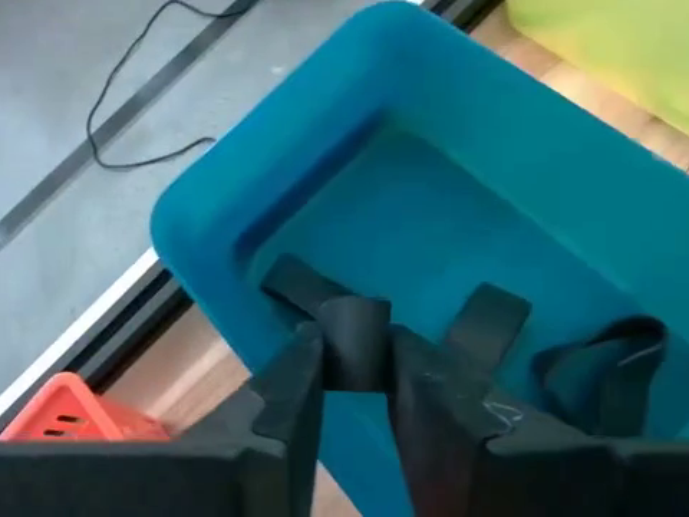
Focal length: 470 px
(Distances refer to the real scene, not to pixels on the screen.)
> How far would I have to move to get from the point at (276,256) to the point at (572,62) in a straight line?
15.9 cm
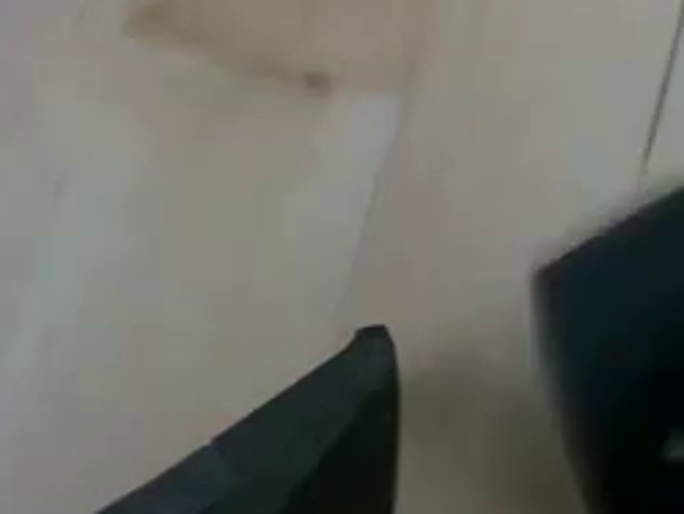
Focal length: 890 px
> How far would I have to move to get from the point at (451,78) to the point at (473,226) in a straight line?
2.0 cm
